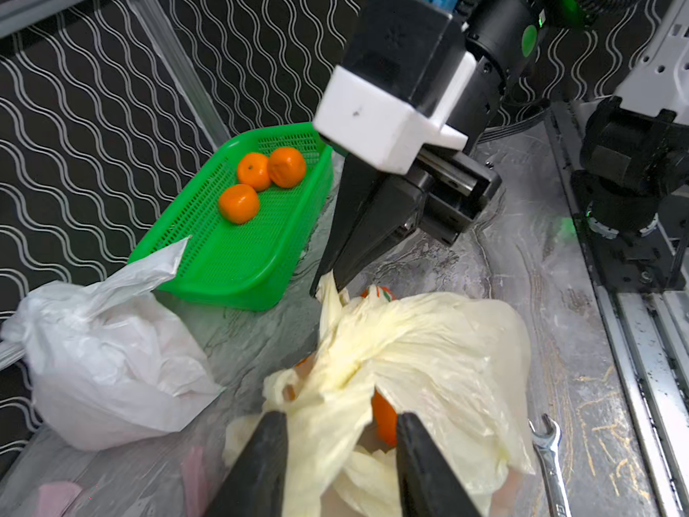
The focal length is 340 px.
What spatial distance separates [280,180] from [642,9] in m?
0.653

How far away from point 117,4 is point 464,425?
87.1 centimetres

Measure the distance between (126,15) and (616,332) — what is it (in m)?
0.937

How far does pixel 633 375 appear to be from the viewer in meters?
0.334

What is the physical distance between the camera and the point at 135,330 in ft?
1.257

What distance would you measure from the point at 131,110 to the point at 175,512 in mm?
655

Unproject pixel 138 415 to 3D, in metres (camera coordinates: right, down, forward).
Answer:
(-0.209, 0.148, 0.355)

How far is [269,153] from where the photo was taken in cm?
72.4

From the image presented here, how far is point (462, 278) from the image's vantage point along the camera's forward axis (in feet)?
1.497

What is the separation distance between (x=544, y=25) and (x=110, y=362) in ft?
1.479

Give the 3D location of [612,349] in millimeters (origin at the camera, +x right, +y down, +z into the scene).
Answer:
(275, 86, 355)

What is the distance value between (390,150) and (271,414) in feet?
0.258

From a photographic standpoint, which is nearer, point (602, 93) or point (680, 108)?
point (680, 108)

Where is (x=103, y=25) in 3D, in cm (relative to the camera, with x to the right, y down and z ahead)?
(-44.9, -40.8, 61.8)

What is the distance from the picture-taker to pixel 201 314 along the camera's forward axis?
55.4cm

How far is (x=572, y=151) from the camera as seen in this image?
0.548 m

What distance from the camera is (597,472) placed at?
29.8 cm

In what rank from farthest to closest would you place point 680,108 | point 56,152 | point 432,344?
point 56,152, point 680,108, point 432,344

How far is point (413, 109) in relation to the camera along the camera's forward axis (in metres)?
0.100

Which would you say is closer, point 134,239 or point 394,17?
point 394,17

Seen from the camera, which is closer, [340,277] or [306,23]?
[340,277]

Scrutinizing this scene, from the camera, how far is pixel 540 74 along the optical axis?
0.610m

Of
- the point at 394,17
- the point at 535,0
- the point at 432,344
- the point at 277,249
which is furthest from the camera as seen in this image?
the point at 277,249
